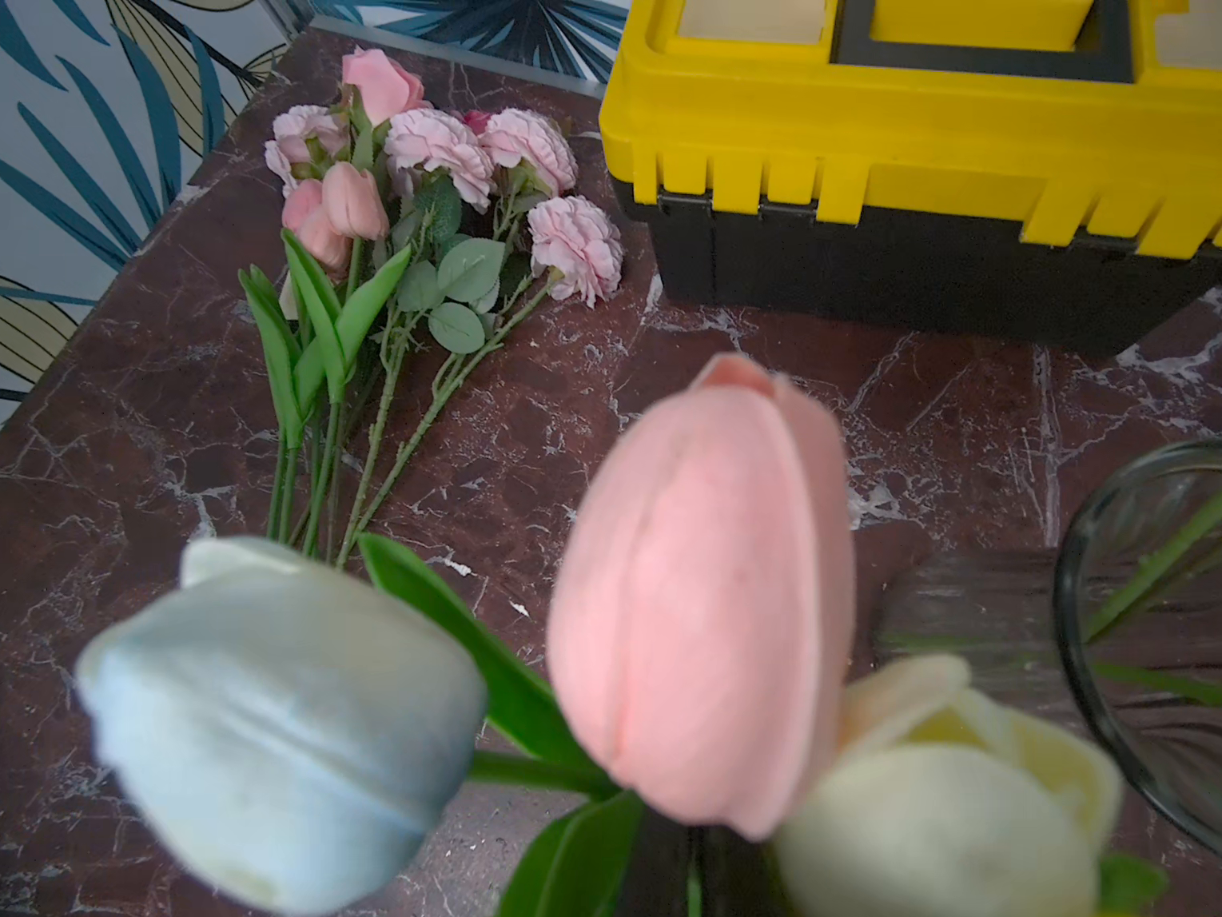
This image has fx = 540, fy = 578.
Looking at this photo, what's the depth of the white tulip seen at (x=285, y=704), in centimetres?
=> 5.9
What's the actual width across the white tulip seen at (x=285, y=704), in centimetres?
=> 4.0
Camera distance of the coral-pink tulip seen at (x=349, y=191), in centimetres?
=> 35.1
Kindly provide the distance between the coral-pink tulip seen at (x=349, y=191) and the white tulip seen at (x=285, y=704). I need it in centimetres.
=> 39.3
